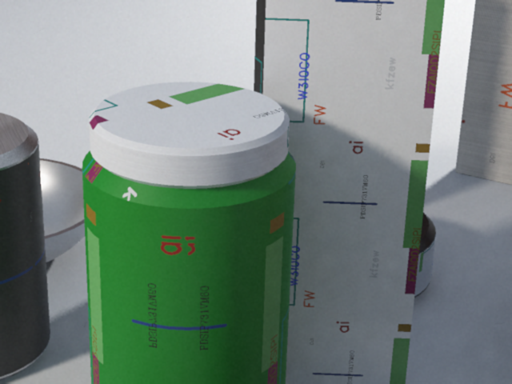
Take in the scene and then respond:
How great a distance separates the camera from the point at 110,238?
37.8cm

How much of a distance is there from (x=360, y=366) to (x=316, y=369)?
20 mm

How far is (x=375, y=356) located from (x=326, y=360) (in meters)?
0.022

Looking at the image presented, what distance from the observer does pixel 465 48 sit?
99.1cm

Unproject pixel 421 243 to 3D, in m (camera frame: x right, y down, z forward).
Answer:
(0.086, 0.027, 0.553)

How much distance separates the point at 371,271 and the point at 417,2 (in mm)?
118

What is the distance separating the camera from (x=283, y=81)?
1.387 ft

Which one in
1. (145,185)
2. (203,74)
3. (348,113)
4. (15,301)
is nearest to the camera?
(145,185)

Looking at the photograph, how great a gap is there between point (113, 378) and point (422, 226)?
0.736 feet

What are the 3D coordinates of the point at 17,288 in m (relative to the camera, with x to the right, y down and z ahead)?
(-0.106, 0.043, 0.473)

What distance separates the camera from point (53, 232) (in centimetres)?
61.7

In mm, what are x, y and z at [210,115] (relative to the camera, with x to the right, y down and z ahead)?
(-17, -28, 387)

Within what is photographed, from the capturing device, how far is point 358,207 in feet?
1.459

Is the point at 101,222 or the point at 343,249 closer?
the point at 101,222

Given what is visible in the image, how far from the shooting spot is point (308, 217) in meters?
0.447

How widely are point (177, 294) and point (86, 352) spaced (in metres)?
0.152

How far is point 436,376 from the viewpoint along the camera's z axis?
0.502 metres

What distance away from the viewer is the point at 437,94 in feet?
2.858

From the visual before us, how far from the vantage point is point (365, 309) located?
0.465 metres

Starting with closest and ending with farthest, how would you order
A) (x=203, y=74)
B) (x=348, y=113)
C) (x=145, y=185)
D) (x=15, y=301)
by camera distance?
(x=145, y=185), (x=348, y=113), (x=15, y=301), (x=203, y=74)

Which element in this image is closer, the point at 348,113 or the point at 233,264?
the point at 233,264
